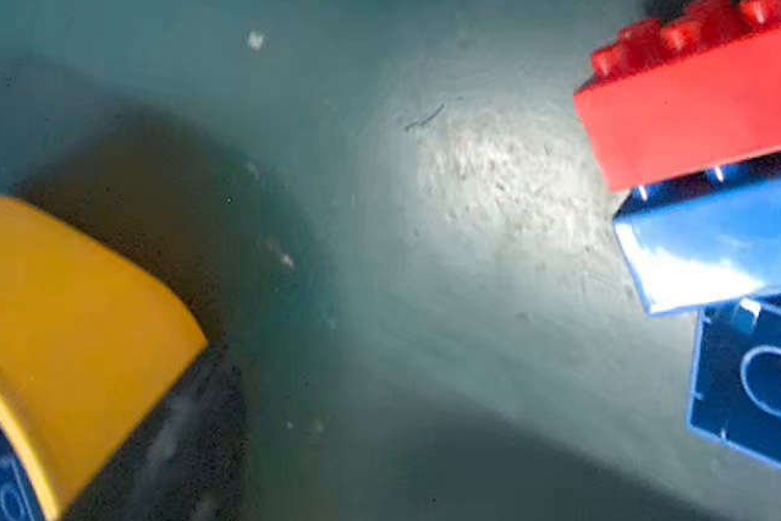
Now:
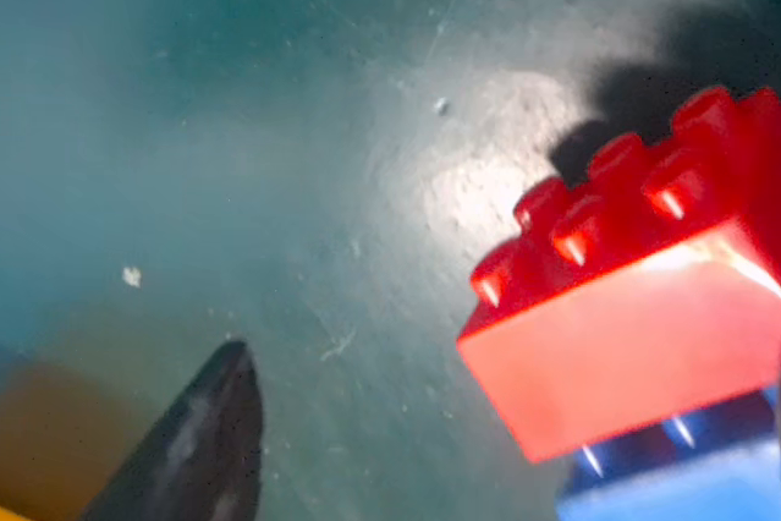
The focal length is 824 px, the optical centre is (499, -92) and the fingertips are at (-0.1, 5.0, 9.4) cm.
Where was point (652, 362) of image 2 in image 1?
[711, 113]
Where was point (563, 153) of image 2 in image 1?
[651, 4]
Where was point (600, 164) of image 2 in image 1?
[694, 5]
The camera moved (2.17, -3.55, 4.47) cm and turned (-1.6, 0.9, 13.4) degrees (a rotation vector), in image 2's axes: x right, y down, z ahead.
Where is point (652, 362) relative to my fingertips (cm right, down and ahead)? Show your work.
In image 1: (711, 113)
Lens distortion: small
Corrected for the turn = (711, 113) rotated by (1.6, -0.9, -13.4) degrees = (735, 36)
Disparity in y = 36 - 362 = -326 px
Pixels from centre = 36 - (-92) = 128 px
Depth = (focal length * move down - pixels from centre * move ahead) / disparity = (824 * (-3.55) - 128 * 4.47) / (-326) = (-2925.2 - 572.16) / (-326) = -3497.36 / (-326) = 10.7 cm
Right of the camera ~ 2.0 cm
Down from the camera ~ 5.5 cm
Offset = (right, down, depth) - fingertips = (2.0, 5.5, 10.7) - (-0.1, 5.0, 9.4) = (2.1, 0.5, 1.3) cm
Would the fingertips close on that exact spot? maybe
